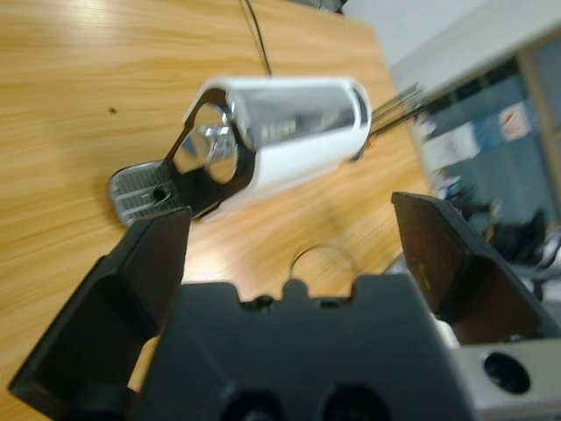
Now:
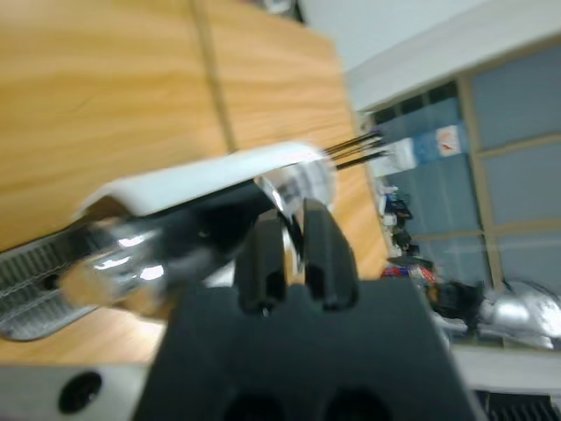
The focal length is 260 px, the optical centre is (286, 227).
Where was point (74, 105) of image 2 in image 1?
[168, 79]
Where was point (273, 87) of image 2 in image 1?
[317, 68]
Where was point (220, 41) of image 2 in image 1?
[270, 31]
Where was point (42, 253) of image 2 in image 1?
[152, 172]
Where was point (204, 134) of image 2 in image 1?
hidden
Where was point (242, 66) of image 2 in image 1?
[289, 51]
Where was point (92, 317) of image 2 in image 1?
hidden
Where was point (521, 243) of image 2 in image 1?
out of view
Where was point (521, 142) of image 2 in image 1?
out of view
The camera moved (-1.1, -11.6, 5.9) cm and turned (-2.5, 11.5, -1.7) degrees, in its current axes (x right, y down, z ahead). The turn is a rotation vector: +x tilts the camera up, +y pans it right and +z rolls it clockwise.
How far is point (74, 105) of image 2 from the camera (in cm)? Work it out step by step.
Match in image 1: (168, 79)
Lens distortion: small
Without the rotation = (168, 79) rotated by (2.5, -11.5, 1.7) degrees = (99, 39)
Shift in y = 39 - 105 = -66 px
Pixels from centre = 39 - 227 = -188 px
Depth = (focal length * move down - pixels from centre * move ahead) / shift = (260 * (-11.6) - (-188) * 5.9) / (-66) = (-3016 - (-1109.2)) / (-66) = -1906.8 / (-66) = 28.9 cm
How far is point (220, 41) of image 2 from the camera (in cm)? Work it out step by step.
Match in image 1: (270, 31)
Lens distortion: small
Without the rotation = (270, 31) rotated by (2.5, -11.5, 1.7) degrees = (221, 5)
Shift in y = 5 - 41 = -36 px
Pixels from centre = 5 - 227 = -222 px
Depth = (focal length * move down - pixels from centre * move ahead) / shift = (260 * (-11.6) - (-222) * 5.9) / (-36) = (-3016 - (-1309.8)) / (-36) = -1706.2 / (-36) = 47.4 cm
